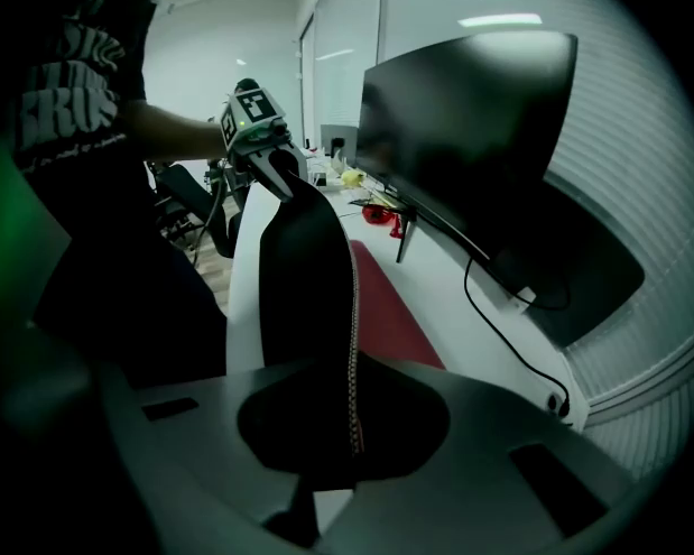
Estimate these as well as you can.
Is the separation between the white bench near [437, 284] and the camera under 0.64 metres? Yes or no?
yes
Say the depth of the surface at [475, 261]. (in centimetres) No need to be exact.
The surface at [475, 261] is at a depth of 40 centimetres.
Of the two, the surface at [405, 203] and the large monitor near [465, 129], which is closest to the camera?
Of the surface at [405, 203] and the large monitor near [465, 129], the shallower in depth is the large monitor near [465, 129].
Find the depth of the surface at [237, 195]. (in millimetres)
Relative to the camera, the surface at [237, 195] sits at a depth of 1192 millimetres.
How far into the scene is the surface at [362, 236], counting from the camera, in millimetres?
The surface at [362, 236] is at a depth of 458 millimetres.
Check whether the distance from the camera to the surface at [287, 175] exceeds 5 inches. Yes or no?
yes
